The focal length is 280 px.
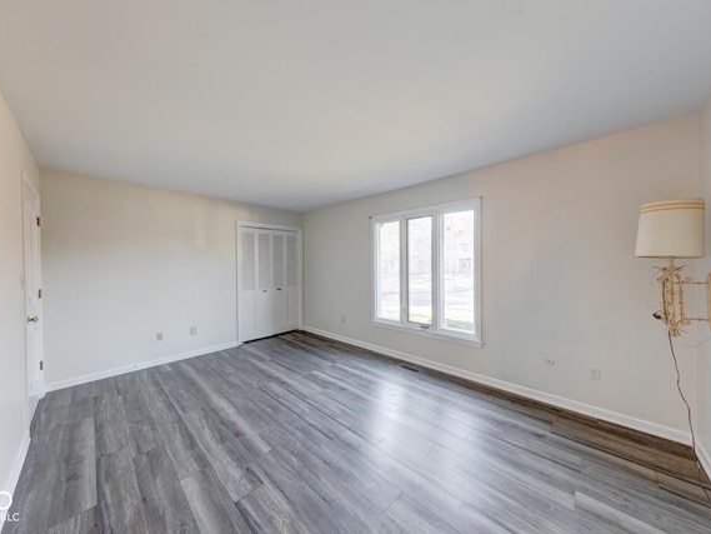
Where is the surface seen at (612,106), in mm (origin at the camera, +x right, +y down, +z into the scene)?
(1749, -1091, 1937)

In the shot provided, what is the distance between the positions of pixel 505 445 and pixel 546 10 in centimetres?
261

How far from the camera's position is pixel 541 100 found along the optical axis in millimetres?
1845

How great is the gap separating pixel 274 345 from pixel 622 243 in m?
4.44

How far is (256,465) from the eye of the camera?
1873mm

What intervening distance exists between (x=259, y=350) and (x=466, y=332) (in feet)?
9.97

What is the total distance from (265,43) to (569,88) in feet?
5.84

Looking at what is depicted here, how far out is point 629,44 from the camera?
1.39 metres

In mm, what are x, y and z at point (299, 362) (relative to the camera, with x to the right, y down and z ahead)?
(-795, 1318, 3811)

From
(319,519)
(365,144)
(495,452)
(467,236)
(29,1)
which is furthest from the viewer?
(467,236)

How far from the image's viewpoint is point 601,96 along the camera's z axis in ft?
5.97

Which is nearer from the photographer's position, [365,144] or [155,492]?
[155,492]

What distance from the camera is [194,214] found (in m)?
4.05

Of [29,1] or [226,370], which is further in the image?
[226,370]

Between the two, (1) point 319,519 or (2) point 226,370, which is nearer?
(1) point 319,519

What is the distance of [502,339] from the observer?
3.02 metres

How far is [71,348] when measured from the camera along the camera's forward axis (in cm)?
306

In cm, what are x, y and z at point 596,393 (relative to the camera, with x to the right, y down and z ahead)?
(210, 111, 248)

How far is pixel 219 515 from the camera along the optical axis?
150cm

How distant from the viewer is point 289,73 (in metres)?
1.54

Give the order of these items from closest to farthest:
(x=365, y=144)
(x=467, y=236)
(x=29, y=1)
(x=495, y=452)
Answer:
(x=29, y=1), (x=495, y=452), (x=365, y=144), (x=467, y=236)

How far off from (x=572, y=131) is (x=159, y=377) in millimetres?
4904

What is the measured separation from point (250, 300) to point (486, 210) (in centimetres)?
388
